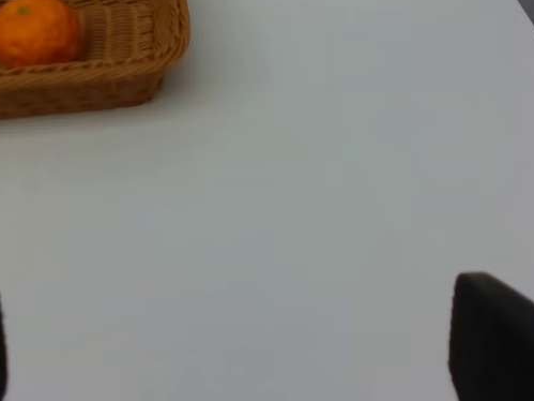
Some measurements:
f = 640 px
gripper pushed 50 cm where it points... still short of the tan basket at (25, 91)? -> No
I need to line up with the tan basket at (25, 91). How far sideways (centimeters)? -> 13.9 cm left, more or less.
